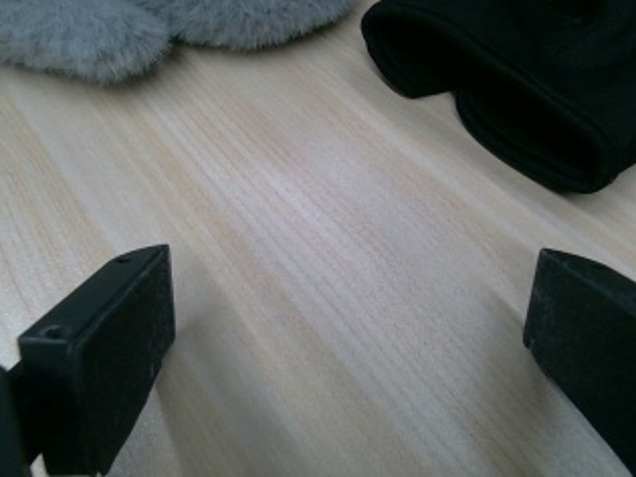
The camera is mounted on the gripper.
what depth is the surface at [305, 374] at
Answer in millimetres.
Depth: 98 mm.
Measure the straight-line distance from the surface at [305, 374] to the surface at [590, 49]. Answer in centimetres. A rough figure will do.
Looks like 12 cm.
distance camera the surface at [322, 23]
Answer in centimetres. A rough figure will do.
15 cm.
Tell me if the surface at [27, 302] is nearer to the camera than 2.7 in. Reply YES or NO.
NO
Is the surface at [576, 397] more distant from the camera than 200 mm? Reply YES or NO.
NO
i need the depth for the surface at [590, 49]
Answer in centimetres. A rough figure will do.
13 cm, roughly.
